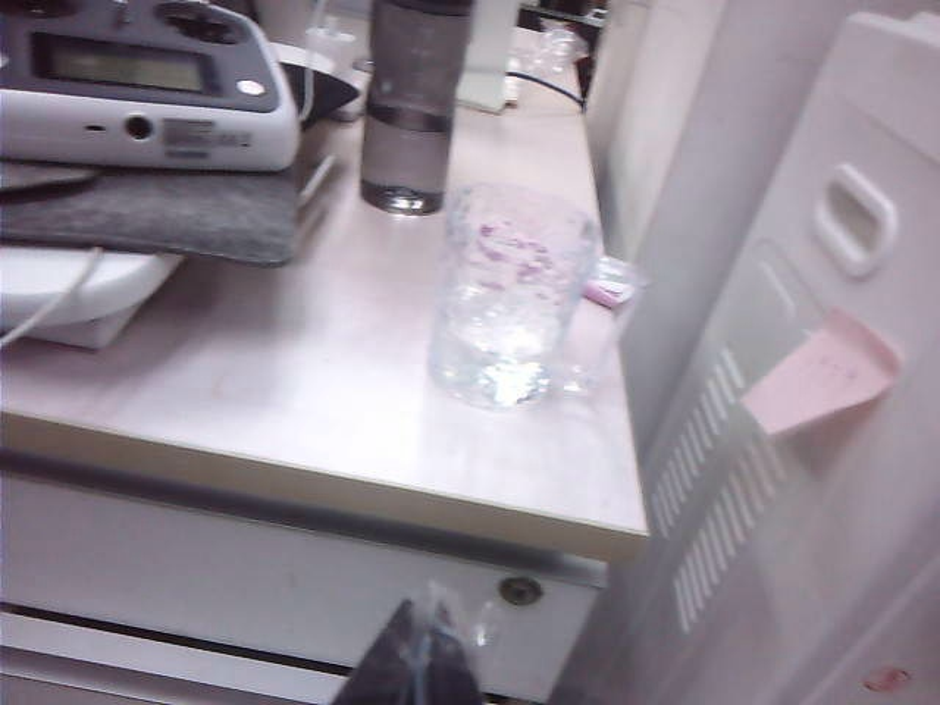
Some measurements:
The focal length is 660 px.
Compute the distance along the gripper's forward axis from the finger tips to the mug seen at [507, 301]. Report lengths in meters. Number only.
0.225
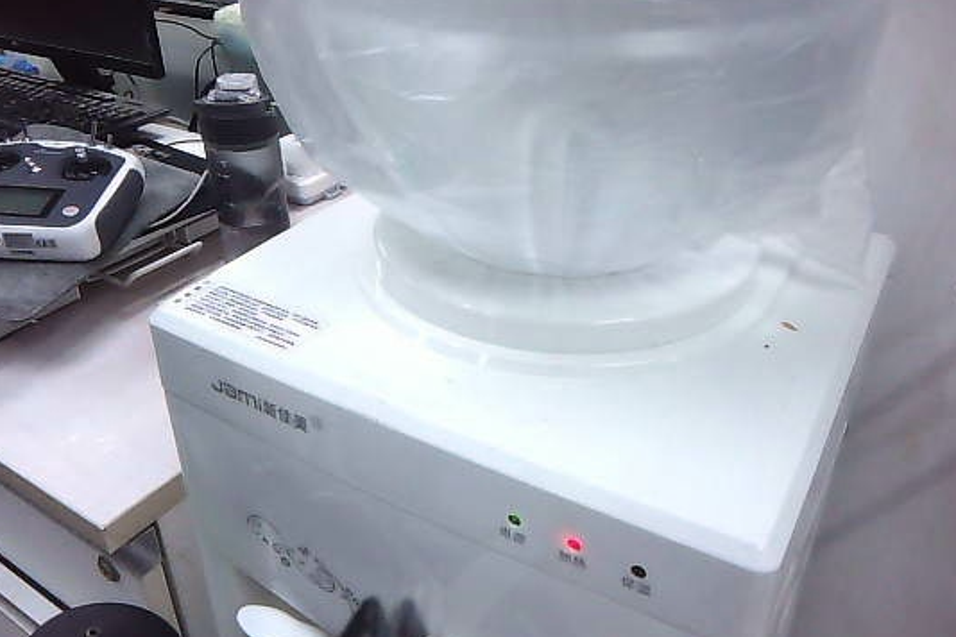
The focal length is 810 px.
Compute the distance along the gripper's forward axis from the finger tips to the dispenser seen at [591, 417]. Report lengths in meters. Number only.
0.184
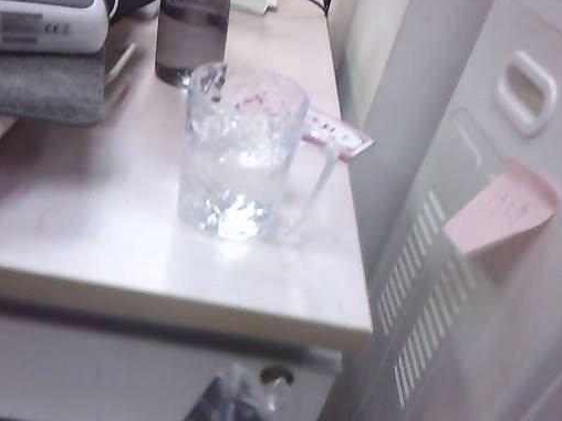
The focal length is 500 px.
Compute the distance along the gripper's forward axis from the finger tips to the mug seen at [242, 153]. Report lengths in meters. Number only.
0.220
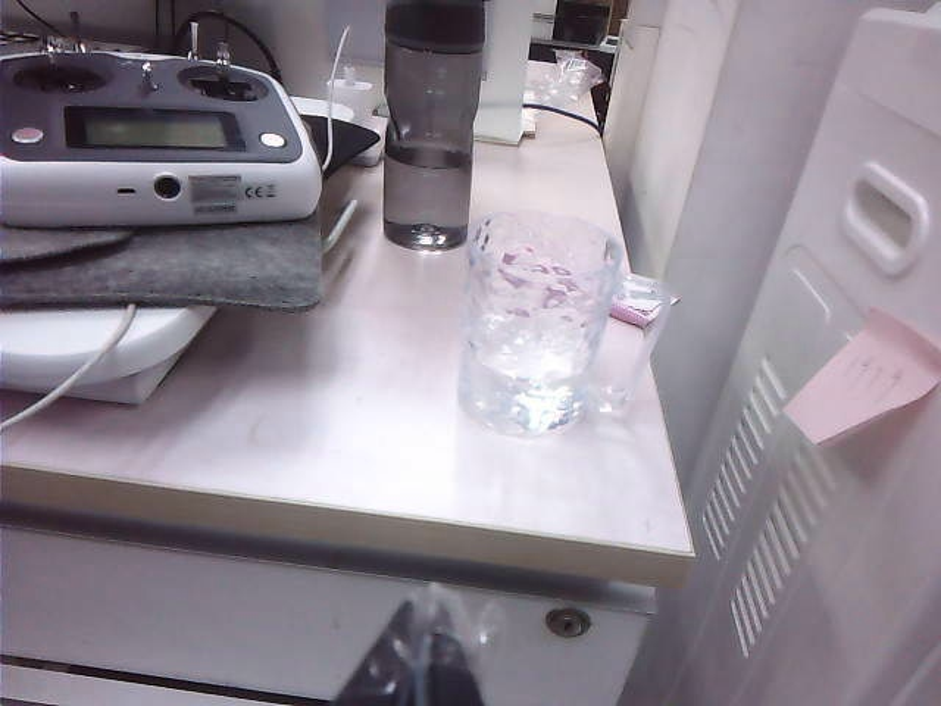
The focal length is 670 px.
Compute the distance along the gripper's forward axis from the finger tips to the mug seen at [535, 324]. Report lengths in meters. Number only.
0.219
